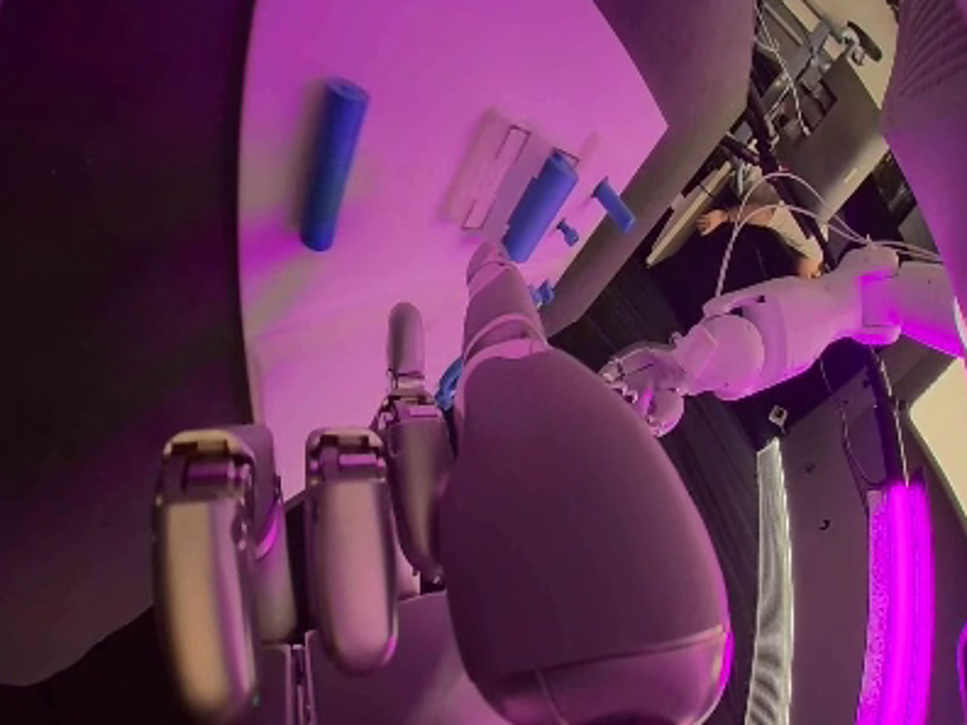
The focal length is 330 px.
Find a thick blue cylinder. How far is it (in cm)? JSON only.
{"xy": [345, 106], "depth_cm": 7.8}
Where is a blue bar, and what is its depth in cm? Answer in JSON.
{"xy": [614, 203], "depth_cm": 25.3}
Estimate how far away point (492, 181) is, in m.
0.158
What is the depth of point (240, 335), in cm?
12.9
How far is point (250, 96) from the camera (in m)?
0.068
